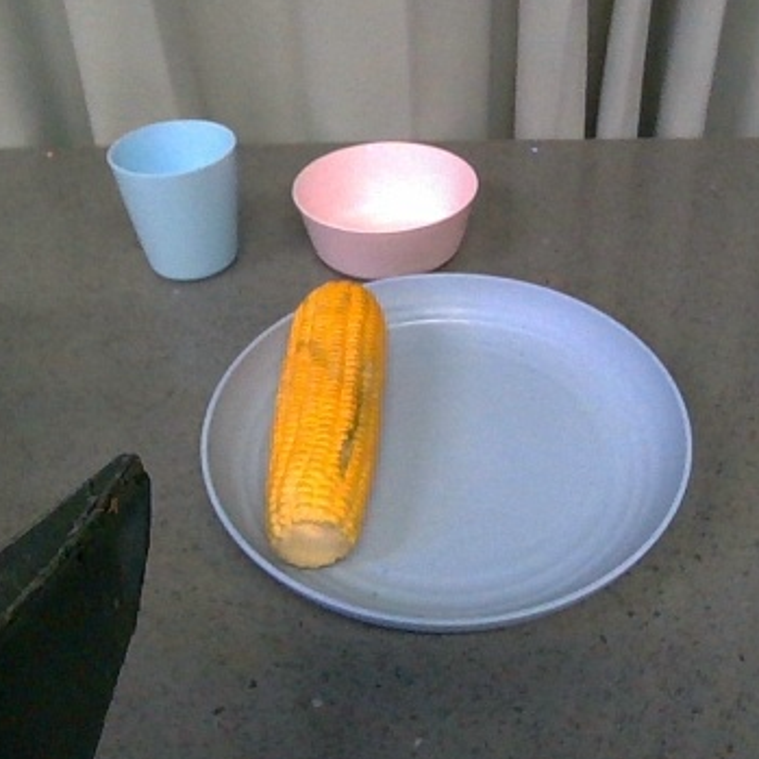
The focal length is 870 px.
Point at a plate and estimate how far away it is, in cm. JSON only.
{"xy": [536, 444], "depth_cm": 41.7}
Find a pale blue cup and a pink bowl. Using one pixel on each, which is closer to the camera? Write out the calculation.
Pale blue cup: at (203, 183), depth ≈ 50.5 cm
Pink bowl: at (386, 205), depth ≈ 60.2 cm
Depths: 50.5 < 60.2
Closer to the camera: pale blue cup
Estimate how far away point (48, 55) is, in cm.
70.4
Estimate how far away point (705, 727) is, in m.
0.307
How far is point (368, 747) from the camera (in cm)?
30.2
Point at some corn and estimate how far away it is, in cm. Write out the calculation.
Position in the image: (325, 449)
Opposite edges: (275, 419), (378, 429)
Size in pixels = √((378 − 275)² + (429 − 419)²) = 103 px
True size ≈ 4.6 cm
Distance = focal length × true size ÷ size in pixels = 870 × 4.6 ÷ 103 = 38.9 cm
